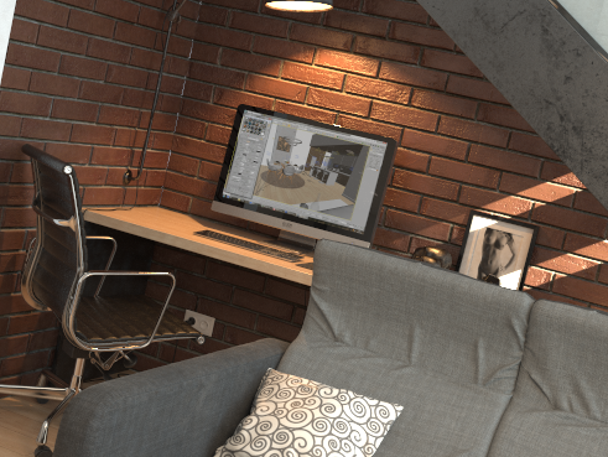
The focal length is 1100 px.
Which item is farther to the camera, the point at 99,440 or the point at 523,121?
the point at 523,121

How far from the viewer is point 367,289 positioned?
3.10 m

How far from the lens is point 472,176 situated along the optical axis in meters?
4.34

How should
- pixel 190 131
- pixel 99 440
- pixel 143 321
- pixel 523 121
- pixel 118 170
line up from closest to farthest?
pixel 99 440 → pixel 143 321 → pixel 523 121 → pixel 118 170 → pixel 190 131

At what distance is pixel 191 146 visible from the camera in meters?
4.84

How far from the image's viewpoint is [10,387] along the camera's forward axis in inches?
154

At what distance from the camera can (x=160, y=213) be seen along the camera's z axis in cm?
471

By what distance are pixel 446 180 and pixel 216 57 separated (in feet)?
3.84

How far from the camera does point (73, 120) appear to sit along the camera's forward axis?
13.8 feet

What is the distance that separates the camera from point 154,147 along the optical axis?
475cm

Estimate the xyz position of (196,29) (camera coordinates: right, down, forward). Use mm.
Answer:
(-472, -875, 4817)

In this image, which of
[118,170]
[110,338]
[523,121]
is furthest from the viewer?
[118,170]

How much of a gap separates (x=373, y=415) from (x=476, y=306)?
1.33 feet

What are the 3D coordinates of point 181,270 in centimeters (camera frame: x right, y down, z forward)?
(-54, 19, 488)

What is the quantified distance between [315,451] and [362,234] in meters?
1.69

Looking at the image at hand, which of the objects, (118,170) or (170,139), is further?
(170,139)

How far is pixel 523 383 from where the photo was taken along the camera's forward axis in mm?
2956

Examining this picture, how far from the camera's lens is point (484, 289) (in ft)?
9.65

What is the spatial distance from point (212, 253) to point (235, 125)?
689 millimetres

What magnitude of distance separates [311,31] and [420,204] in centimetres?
87

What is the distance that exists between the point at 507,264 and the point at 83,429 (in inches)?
91.1

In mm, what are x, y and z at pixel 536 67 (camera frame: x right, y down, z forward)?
(646, -447, 3027)

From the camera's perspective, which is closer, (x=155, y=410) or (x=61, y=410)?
(x=155, y=410)
